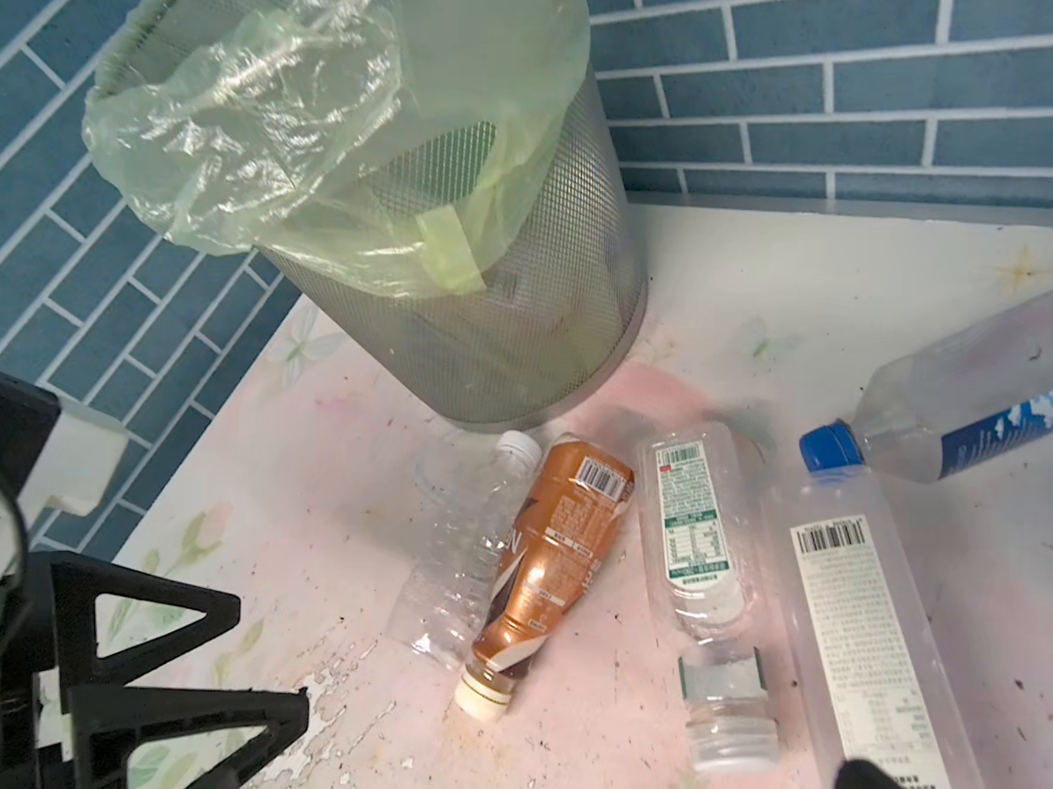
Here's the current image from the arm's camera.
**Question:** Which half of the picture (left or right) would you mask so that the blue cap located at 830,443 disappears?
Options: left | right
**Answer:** right

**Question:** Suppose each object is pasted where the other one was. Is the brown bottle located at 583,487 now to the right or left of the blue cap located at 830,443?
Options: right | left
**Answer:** right

